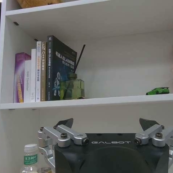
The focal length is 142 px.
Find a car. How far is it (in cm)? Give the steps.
Location: (157, 90)
Edges: (148, 91), (169, 90)
Apparent span = √((169 - 148)² + (91 - 90)²) = 21 px
Actual span ≈ 6.4 cm
Depth = focal length × actual span / apparent span = 142 × 6.4 / 21 = 43.3 cm
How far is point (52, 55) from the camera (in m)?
0.533
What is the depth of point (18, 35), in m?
0.591
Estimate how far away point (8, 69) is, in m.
0.523
